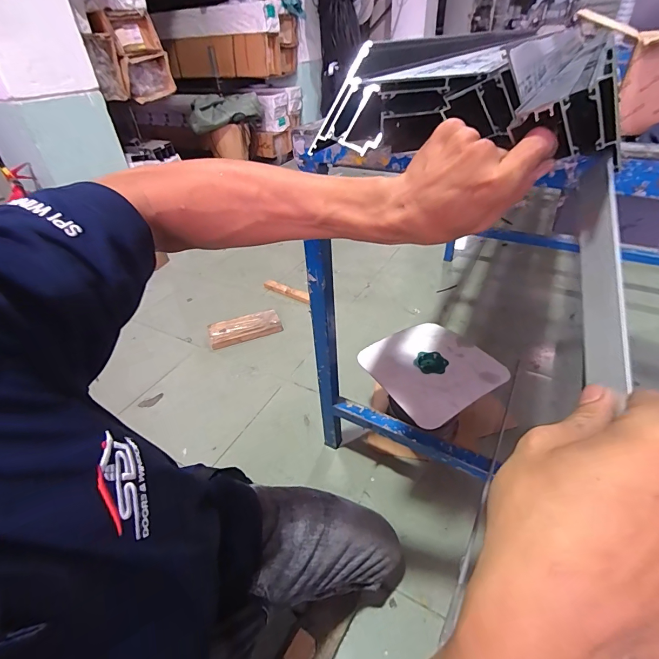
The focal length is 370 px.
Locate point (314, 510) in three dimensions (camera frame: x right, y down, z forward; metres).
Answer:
(-0.028, 0.326, 0.657)

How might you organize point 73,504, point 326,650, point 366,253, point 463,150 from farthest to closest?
point 366,253
point 326,650
point 463,150
point 73,504

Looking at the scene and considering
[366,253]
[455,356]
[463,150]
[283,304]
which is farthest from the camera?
[366,253]

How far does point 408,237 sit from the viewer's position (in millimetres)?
329

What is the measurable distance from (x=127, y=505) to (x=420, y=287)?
166.4 centimetres

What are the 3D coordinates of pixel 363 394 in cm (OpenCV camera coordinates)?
(11.3, 21.5, 121.0)

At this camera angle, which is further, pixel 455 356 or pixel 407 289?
pixel 407 289

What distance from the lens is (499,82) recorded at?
30.6 centimetres

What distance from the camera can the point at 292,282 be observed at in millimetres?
1896

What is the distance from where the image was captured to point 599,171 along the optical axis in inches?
11.42

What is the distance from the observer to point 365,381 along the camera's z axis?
4.042 ft

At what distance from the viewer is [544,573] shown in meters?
0.145

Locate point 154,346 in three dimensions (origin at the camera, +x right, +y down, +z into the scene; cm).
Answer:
(-70.0, 6.8, 146.1)

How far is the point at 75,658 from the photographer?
17.1 cm

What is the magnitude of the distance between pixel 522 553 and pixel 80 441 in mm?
242

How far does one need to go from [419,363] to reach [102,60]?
2515 millimetres

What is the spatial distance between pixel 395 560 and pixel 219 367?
2.920 ft

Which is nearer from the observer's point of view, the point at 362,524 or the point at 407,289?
the point at 362,524

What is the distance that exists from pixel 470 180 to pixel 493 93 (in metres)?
0.116

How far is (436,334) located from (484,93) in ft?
2.669

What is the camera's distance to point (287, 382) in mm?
1270

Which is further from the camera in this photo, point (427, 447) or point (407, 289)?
point (407, 289)

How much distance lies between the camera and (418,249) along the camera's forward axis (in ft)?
6.438
